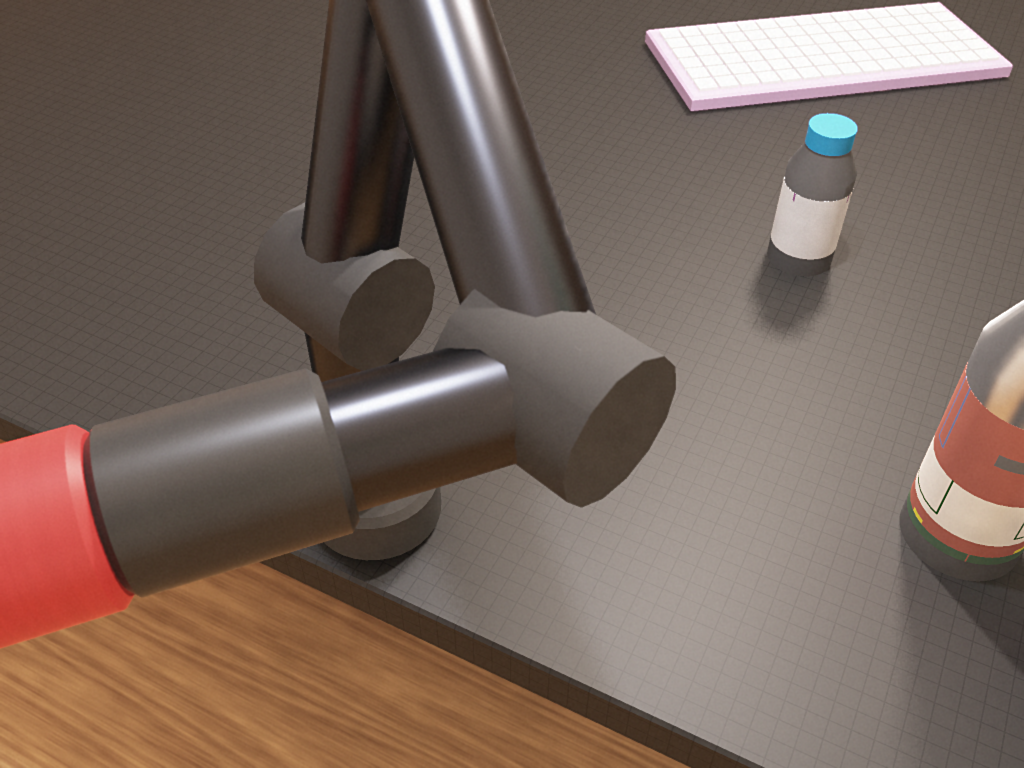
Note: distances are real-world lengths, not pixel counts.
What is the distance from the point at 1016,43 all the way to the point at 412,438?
2.949 feet

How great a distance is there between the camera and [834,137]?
2.077ft

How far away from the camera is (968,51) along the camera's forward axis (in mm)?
903

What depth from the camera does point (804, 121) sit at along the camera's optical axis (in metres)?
0.849

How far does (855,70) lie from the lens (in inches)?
34.53

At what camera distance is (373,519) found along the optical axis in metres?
0.507

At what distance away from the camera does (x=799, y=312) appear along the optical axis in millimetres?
674

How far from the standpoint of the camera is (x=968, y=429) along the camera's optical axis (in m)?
0.470

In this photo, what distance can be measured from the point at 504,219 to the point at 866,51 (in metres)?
0.722

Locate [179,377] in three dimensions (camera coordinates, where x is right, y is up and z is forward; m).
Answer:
(-0.208, 0.004, 0.628)

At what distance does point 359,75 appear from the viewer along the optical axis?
37.2 centimetres

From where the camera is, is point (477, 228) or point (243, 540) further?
point (477, 228)

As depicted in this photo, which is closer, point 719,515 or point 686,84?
point 719,515

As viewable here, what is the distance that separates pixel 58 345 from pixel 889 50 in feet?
2.418

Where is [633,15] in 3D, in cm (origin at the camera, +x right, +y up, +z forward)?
(12.0, 36.4, 98.9)

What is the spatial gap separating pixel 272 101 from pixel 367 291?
1.726 feet

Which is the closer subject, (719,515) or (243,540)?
(243,540)
